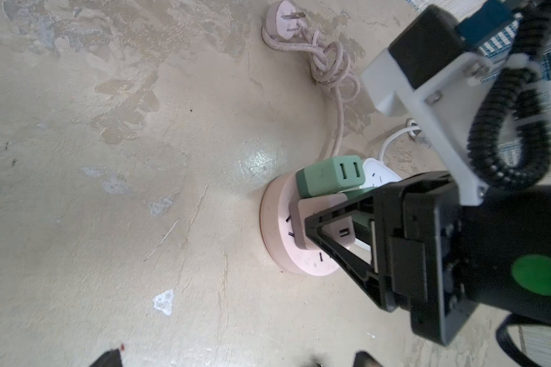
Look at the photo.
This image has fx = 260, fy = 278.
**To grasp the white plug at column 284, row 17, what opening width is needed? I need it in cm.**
4.0 centimeters, roughly.

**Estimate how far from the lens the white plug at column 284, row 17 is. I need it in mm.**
It's roughly 278 millimeters from the lens.

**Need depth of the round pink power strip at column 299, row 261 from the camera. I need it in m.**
That's 0.233 meters.

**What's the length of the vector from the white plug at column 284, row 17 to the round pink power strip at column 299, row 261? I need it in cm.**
My estimate is 23.8 centimeters.

